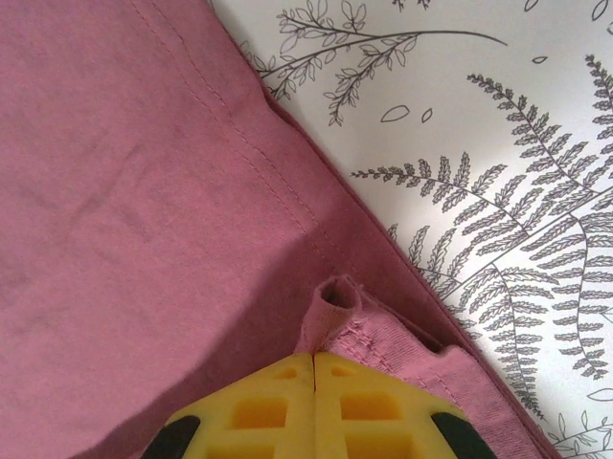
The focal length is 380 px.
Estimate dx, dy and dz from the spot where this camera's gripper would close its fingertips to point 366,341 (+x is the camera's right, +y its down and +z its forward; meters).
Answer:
(0.017, 0.001, 0.027)

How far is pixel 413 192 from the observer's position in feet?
0.384

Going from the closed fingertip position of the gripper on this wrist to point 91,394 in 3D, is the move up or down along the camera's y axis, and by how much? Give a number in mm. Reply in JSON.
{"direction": "down", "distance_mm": 47}

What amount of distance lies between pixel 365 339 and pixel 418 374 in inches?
0.87

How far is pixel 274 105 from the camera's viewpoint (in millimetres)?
121

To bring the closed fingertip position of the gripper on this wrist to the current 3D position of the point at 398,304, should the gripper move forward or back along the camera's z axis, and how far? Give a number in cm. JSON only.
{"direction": "forward", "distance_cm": 3.2}

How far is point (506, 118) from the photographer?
0.342ft

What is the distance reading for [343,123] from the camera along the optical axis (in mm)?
118

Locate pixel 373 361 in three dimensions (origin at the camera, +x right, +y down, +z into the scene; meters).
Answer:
(0.021, 0.044, 0.122)

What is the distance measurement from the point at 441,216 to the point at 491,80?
0.041m

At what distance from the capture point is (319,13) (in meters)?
0.111

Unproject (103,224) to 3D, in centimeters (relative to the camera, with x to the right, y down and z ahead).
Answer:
(-8.5, -0.2, 15.3)

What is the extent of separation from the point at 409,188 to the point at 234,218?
0.063 meters

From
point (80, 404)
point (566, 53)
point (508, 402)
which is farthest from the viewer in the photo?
point (80, 404)

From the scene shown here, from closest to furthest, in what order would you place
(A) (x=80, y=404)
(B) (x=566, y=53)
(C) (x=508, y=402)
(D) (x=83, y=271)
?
(B) (x=566, y=53)
(C) (x=508, y=402)
(D) (x=83, y=271)
(A) (x=80, y=404)

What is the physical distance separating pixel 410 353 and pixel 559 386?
0.049 meters

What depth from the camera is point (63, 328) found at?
0.579ft

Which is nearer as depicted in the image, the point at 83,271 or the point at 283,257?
the point at 283,257

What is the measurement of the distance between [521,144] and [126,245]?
0.479 ft

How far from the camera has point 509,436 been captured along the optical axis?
12.4 centimetres

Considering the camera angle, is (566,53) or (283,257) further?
(283,257)

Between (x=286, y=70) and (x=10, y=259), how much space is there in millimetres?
157

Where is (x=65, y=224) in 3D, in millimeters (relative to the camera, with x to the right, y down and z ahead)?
(-105, -2, 159)

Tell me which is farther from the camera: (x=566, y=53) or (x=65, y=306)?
(x=65, y=306)

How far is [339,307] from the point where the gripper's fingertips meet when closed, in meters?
0.032

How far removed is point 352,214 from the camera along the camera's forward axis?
12.3cm

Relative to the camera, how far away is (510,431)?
0.404 ft
